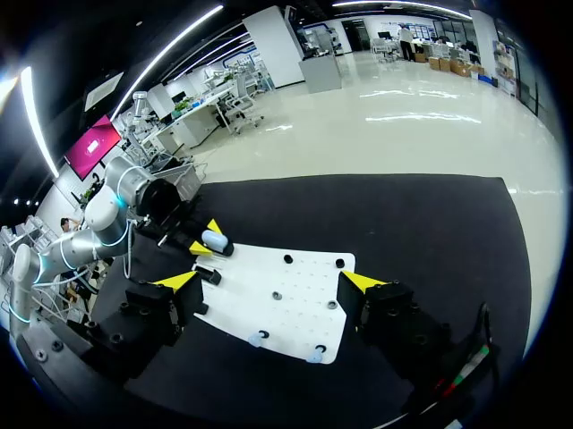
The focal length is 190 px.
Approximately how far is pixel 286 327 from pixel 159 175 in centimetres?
71.6

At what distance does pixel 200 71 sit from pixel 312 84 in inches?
157.17

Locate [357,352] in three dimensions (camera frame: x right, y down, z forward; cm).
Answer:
(10.0, 17.6, 16.5)

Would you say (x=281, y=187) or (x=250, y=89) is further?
(x=250, y=89)

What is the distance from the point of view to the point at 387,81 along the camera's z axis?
2652 millimetres

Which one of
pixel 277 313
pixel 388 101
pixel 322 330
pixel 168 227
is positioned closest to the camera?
pixel 322 330

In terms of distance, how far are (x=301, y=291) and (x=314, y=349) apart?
86mm

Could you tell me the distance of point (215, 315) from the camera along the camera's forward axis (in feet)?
0.864

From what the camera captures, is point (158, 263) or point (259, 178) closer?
point (158, 263)

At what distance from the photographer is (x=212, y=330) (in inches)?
9.79

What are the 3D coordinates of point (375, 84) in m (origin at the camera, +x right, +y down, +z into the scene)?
(1.919, -2.400, 2.685)

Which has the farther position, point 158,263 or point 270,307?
point 158,263

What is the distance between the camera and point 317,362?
0.165 meters

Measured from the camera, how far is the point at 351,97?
2.524 meters

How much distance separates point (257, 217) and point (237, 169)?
1888mm

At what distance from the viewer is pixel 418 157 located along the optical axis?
1.242 meters

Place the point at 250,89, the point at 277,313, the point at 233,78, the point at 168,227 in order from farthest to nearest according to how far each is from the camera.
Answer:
the point at 250,89 → the point at 233,78 → the point at 168,227 → the point at 277,313

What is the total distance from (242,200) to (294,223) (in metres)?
0.159

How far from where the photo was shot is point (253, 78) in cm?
415.4

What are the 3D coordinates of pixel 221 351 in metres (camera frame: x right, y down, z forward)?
(-0.083, 0.219, 0.219)

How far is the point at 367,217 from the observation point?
0.291 metres

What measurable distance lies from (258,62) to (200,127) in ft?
10.299

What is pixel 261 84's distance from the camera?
4496 millimetres
